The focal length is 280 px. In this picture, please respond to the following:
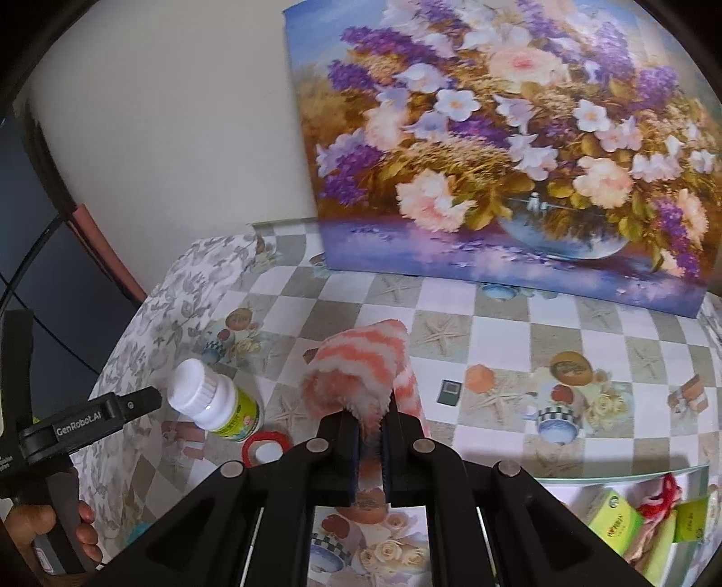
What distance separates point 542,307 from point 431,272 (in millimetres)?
147

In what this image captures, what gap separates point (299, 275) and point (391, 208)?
0.583ft

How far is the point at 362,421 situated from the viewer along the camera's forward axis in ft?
0.327

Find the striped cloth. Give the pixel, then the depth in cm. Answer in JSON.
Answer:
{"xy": [361, 375], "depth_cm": 10.3}

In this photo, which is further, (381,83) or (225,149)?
(225,149)

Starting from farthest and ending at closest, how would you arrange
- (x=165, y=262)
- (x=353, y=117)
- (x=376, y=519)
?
(x=165, y=262) → (x=353, y=117) → (x=376, y=519)

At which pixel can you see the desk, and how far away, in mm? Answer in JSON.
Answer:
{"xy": [497, 343], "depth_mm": 269}

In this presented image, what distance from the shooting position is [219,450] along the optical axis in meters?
0.263

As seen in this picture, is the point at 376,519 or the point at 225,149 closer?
the point at 376,519

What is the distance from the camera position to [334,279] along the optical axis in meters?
0.386

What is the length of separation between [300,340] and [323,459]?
0.271 m

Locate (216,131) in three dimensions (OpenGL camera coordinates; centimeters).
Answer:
(-28.3, 35.4, -38.0)

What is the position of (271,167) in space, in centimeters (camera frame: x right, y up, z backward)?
(-16.7, 26.8, -42.1)

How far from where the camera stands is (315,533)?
19.4 centimetres

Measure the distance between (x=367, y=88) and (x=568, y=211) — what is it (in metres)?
0.258

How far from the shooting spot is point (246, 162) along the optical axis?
0.424 metres

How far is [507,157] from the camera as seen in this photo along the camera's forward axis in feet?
0.733

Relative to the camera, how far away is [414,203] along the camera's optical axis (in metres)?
0.296

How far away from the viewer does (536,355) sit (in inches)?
9.77

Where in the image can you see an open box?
(650, 533)
